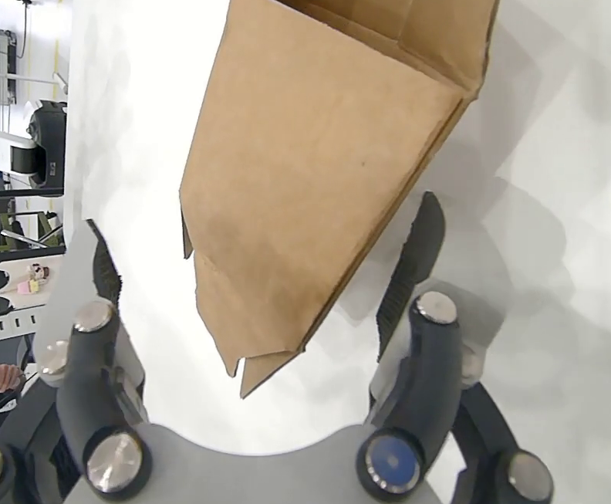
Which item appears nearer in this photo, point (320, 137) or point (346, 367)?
point (320, 137)

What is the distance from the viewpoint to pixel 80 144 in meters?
0.427

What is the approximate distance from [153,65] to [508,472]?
0.317m

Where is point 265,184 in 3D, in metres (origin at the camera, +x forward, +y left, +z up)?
(0.109, 0.013, 0.018)

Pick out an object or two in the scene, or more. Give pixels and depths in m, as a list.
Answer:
- brown cardboard carton [329, 132]: 0.090 m

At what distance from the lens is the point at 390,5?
12.7 cm

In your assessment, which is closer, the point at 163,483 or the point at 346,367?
the point at 163,483

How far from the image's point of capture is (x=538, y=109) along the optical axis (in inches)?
4.26

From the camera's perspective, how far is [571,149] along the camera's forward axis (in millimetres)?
105

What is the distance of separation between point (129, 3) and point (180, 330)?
0.290 metres

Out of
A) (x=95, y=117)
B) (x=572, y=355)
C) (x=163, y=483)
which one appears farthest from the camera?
(x=95, y=117)

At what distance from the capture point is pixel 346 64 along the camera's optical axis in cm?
8.2

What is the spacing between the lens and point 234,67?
10.8 cm

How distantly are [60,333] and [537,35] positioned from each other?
148 millimetres

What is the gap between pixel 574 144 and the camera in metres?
0.105

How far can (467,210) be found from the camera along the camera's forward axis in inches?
5.09

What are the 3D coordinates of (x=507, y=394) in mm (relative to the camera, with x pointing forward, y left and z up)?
(132, -63, -45)

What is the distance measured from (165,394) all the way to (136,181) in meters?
0.185
